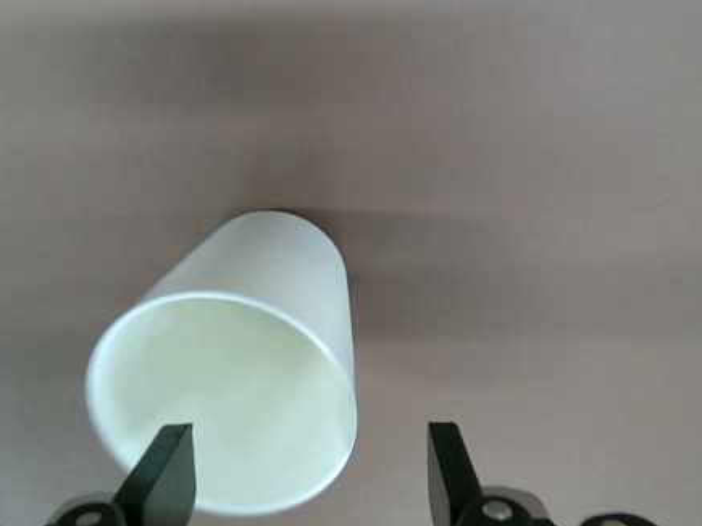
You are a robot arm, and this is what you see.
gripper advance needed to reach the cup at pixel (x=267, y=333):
0.08 meters
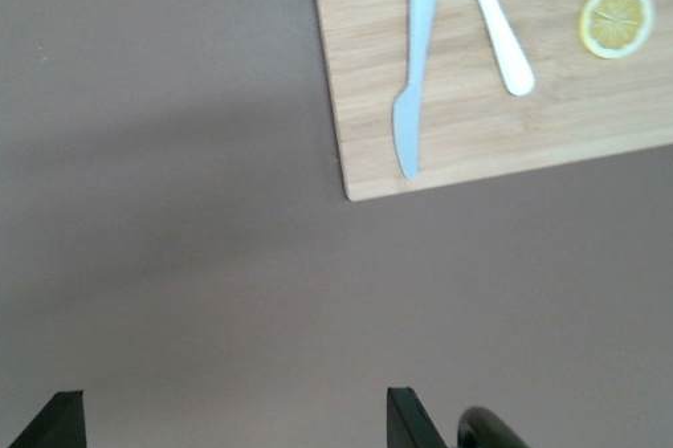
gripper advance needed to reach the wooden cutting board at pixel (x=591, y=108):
0.29 meters
